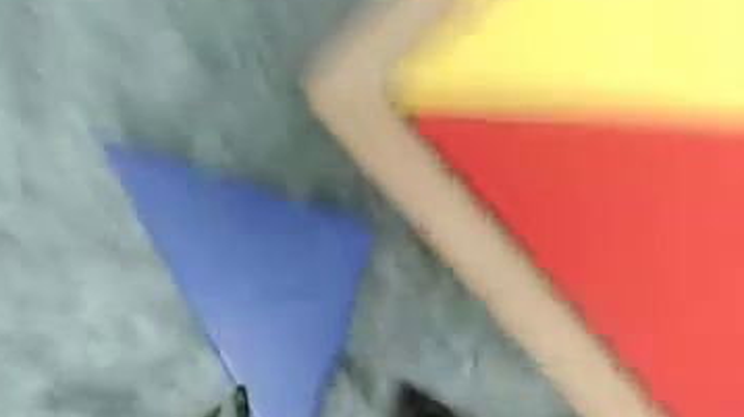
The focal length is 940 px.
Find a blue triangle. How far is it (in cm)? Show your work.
Position in the image: (252, 270)
Opposite edges: (195, 315), (363, 220)
Span in pixels = √((363 - 195)² + (315 - 220)²) = 193 px
Real span ≈ 3.4 cm
Depth = focal length × real span / span in pixels = 940 × 3.4 / 193 = 16.6 cm
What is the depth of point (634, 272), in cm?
15.9
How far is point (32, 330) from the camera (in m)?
0.171
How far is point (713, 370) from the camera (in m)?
0.163
